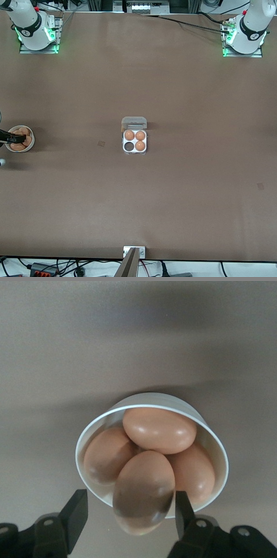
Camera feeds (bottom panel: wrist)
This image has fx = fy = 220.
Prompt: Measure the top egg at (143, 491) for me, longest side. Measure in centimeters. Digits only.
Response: 5.9

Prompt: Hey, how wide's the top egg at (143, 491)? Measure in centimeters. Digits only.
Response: 4.1

